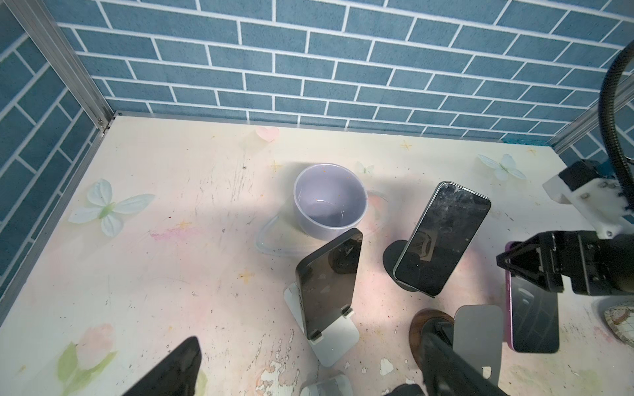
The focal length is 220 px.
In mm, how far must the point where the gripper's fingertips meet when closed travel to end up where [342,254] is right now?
115

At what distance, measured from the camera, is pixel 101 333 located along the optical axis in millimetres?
285

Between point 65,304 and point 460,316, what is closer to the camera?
point 460,316

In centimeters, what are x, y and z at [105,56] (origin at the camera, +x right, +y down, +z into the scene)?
(-38.3, -28.4, 42.2)

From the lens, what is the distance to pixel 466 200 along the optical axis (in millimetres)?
294

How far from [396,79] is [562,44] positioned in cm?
31.8

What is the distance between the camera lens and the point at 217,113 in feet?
1.75

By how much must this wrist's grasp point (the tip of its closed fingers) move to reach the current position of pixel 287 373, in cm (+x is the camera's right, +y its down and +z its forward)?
(-2.6, 13.8, 19.4)

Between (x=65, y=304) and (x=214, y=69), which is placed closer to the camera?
(x=65, y=304)

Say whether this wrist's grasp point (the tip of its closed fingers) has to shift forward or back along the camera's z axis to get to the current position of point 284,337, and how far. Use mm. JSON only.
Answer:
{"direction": "forward", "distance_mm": 213}

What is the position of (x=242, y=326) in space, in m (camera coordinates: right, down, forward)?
(-0.091, 0.141, 0.308)

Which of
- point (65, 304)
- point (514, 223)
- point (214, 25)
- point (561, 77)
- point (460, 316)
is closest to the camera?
point (460, 316)

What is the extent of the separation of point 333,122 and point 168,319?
1.683ft

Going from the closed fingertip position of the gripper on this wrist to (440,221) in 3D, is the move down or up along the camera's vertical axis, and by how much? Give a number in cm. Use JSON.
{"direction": "up", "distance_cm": 4.4}

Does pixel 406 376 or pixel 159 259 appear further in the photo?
pixel 159 259

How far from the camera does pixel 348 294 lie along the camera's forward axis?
26.9cm

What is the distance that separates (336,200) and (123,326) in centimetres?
35.5

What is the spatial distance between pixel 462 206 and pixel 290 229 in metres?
0.26

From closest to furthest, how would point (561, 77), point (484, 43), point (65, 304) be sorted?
point (65, 304), point (484, 43), point (561, 77)

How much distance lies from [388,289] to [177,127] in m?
0.52

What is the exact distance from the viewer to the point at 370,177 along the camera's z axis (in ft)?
1.57

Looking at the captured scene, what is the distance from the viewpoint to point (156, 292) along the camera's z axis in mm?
316

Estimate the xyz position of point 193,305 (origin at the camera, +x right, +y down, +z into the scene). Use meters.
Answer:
(-0.162, 0.116, 0.313)

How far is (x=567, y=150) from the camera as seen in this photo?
638mm

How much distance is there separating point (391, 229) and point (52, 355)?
50.9cm

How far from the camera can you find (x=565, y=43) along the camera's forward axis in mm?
443

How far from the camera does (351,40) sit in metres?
0.42
